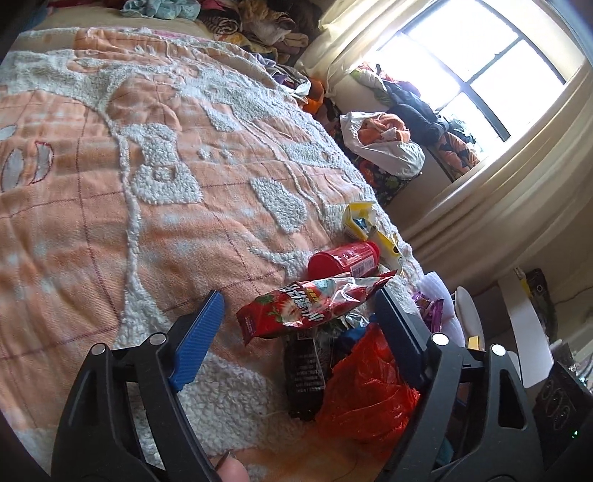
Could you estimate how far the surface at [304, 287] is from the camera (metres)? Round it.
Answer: 0.12 m.
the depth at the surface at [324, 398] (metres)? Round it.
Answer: 0.10 m.
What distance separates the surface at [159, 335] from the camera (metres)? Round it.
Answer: 0.07 m.
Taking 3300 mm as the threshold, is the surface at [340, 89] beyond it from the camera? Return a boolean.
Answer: False
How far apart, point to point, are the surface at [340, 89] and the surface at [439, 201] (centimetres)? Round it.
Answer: 104 cm.
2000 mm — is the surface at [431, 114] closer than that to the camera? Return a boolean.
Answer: True
